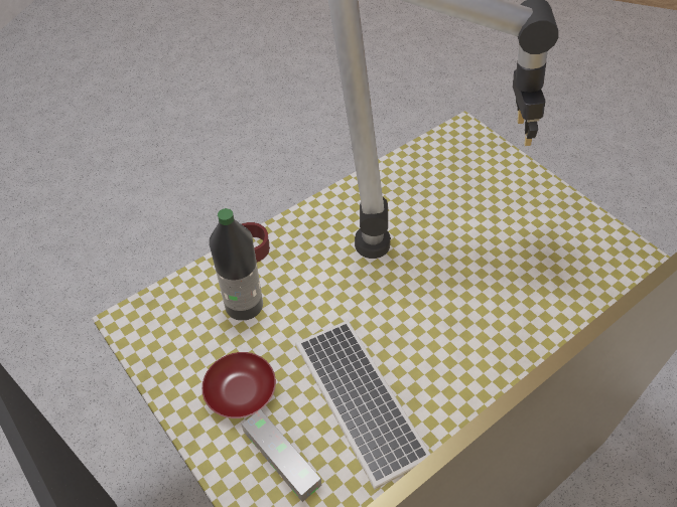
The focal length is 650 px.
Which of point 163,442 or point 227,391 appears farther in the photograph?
point 163,442

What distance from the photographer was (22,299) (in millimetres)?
2636

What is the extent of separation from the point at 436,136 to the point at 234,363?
90.2 centimetres

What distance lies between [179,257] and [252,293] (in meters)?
1.427

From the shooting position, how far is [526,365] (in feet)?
4.625

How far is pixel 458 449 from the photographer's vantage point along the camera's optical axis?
0.769m

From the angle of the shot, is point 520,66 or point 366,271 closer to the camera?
point 520,66

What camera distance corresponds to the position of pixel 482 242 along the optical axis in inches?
64.06

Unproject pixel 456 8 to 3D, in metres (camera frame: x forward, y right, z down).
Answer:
(1.094, 0.199, -0.412)

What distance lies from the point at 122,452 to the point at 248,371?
1083 mm

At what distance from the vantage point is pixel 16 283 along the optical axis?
268.6cm

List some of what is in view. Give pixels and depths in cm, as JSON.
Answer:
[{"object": "box", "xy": [281, 455], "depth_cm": 125.0}, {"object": "bottle", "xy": [236, 267], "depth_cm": 133.4}, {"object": "keyboard", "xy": [363, 403], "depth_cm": 134.1}, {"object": "bowl", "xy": [239, 384], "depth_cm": 138.2}]

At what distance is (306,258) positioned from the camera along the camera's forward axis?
5.250 ft

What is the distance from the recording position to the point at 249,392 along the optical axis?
4.494ft

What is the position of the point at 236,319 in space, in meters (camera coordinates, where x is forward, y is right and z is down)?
(1.487, -0.232, 0.150)

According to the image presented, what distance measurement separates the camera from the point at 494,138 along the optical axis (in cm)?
187.2

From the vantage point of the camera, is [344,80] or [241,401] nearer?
[344,80]

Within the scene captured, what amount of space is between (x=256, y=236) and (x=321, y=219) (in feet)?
0.569
